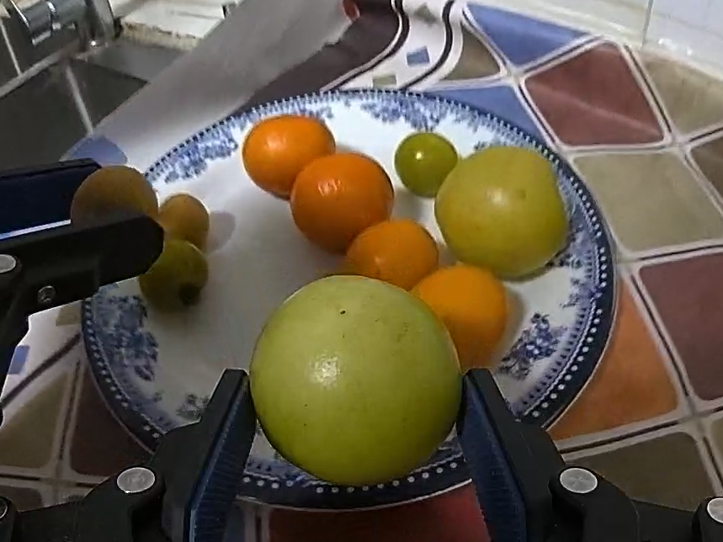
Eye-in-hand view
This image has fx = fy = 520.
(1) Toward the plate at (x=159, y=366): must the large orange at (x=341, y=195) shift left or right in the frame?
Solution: Left.
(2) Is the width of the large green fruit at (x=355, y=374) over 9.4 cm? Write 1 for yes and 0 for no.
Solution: 0
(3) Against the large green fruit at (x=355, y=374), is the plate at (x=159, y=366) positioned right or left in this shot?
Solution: Left.
